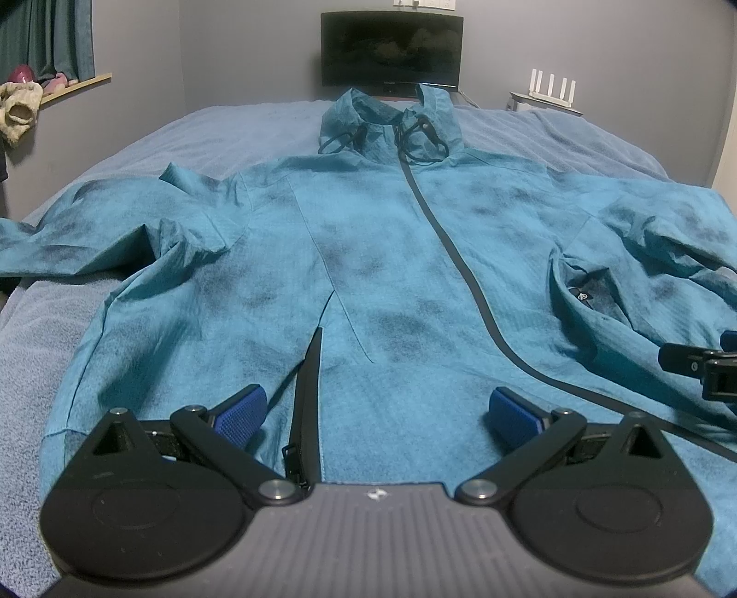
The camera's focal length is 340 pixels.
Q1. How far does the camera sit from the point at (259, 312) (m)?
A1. around 0.281m

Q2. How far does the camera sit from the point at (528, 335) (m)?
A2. around 0.289m

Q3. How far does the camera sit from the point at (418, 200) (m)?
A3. around 0.445m

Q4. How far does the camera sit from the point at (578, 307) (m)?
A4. around 0.275m

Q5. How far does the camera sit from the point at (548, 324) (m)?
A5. around 0.299m

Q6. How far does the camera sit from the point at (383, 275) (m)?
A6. around 0.333m

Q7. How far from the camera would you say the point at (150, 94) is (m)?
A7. around 1.580m

